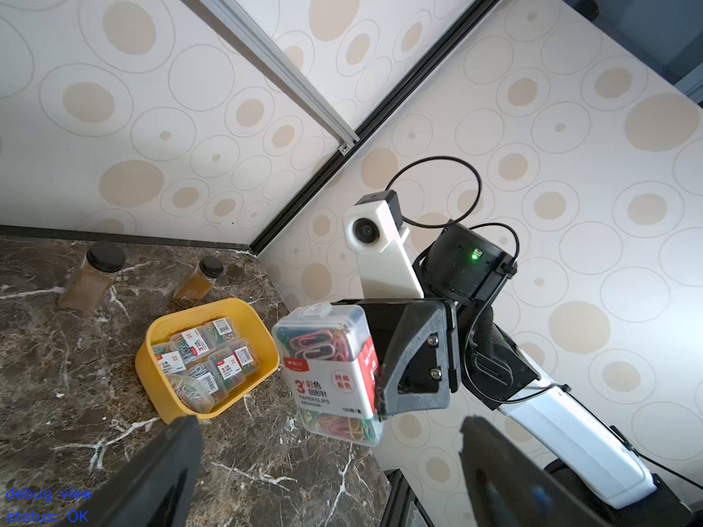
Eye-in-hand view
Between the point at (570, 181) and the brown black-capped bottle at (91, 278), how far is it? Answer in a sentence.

The estimated distance from the point at (570, 181) to the brown black-capped bottle at (91, 278) is 891 mm.

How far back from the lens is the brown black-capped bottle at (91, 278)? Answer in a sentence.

Looking through the camera, the brown black-capped bottle at (91, 278) is about 373 mm away.

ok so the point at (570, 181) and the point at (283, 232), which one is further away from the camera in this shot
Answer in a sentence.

Comparing how far the point at (570, 181) and the point at (283, 232) are from the camera, the farther is the point at (283, 232).

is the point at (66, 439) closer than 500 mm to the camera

Yes

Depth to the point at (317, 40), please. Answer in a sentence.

Relative to the camera, the point at (317, 40) sits at a depth of 531 mm.

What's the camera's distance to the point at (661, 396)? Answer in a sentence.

The camera's distance to the point at (661, 396) comes out to 620 mm.

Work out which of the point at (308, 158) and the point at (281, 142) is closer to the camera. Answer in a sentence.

Of the point at (308, 158) and the point at (281, 142), the shallower in depth is the point at (281, 142).

